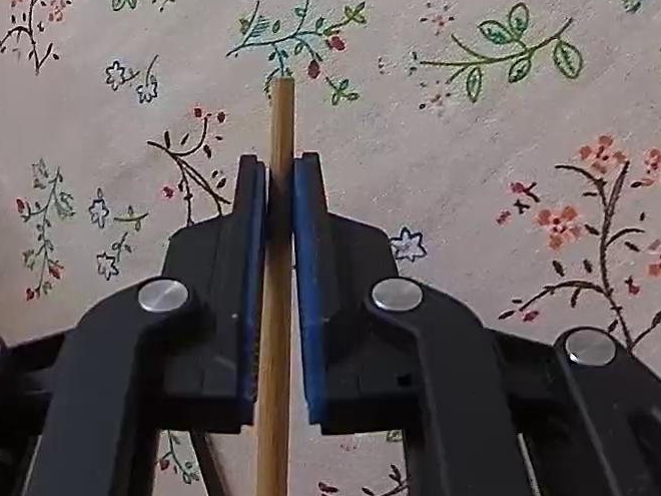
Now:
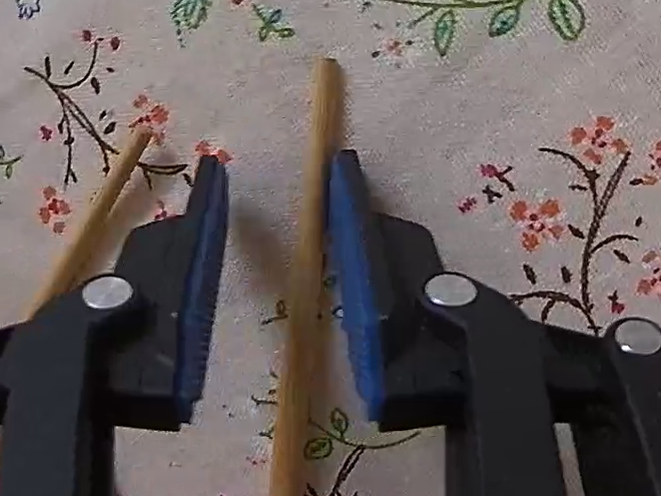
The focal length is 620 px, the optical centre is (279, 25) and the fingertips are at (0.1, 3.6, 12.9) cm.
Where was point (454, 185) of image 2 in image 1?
[492, 203]
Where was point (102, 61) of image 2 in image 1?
[212, 132]
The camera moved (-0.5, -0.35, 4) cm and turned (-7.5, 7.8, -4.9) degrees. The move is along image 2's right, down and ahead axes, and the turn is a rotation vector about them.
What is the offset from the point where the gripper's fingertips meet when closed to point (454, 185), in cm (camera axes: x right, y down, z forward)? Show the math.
In image 1: (492, 203)
Lens distortion: too large to triangulate
Depth by eye ≈ 11.8 cm
Right of the camera ≈ 3.5 cm
Down from the camera ≈ 3.2 cm
From the fingertips = (right, down, depth) − fingertips = (3.5, 3.2, 11.8) − (0.1, 3.6, 12.9) = (3.4, -0.4, -1.1) cm
Is that point where the fingertips would close? maybe
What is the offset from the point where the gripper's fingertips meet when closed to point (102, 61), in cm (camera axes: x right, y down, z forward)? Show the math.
In image 1: (212, 132)
Lens distortion: too large to triangulate
Depth by eye ≈ 14.7 cm
Right of the camera = (x − centre x) × depth ÷ focal length = (102 − 279) × 14.7 ÷ 620 = -4.2 cm
Down from the camera = (y − centre y) × depth ÷ focal length = (61 − 25) × 14.7 ÷ 620 = 0.9 cm
From the fingertips = (right, down, depth) − fingertips = (-4.2, 0.9, 14.7) − (0.1, 3.6, 12.9) = (-4.3, -2.7, 1.8) cm
Is that point where the fingertips would close? no
